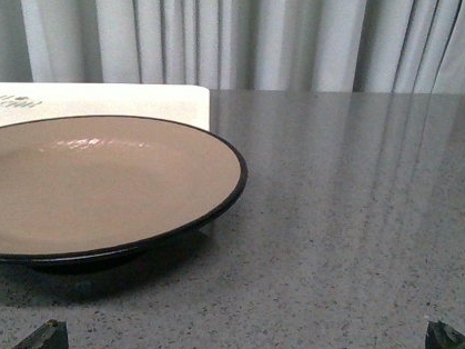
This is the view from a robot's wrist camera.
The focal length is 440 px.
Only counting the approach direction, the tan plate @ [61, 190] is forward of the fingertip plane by 21.7 centimetres.
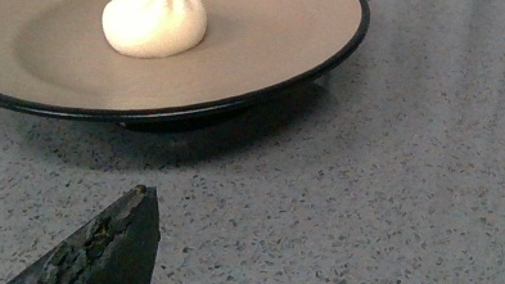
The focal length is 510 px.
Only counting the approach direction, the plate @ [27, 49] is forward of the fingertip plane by 17.1 centimetres.
